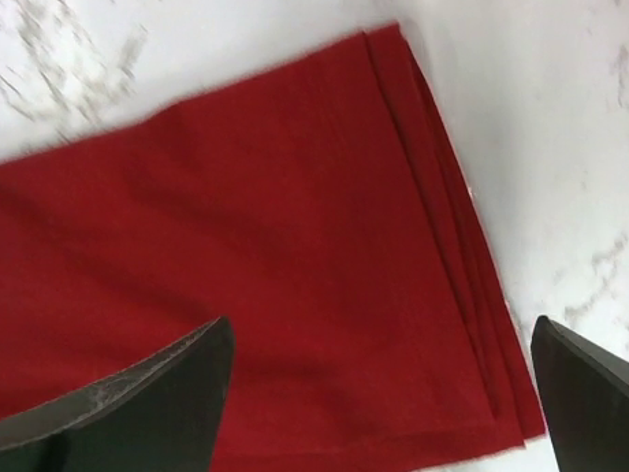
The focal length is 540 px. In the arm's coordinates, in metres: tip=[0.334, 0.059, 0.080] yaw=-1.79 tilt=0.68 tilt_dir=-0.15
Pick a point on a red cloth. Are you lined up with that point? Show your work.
Red cloth: pixel (290, 203)
Going straight down, the gripper lands at: (390, 282)
Error right in the image ≈ -0.040 m
Error up in the image ≈ 0.031 m
Image right, in the arm's axes = (cos(yaw), sin(yaw)) = (cos(-1.79), sin(-1.79)) = (-0.217, -0.976)
Image up, in the arm's axes = (-sin(yaw), cos(yaw)) = (0.976, -0.217)
Move = error right * image right + error up * image up = -0.040 * (-0.217, -0.976) + 0.031 * (0.976, -0.217) = (0.039, 0.032) m
Target = tip + move = (0.334, 0.059) + (0.039, 0.032) = (0.373, 0.091) m
Distance to move = sqrt(0.039^2 + 0.032^2) = 0.050 m
Lined up (within 0.02 m)? 0.050 >= 0.02, so no
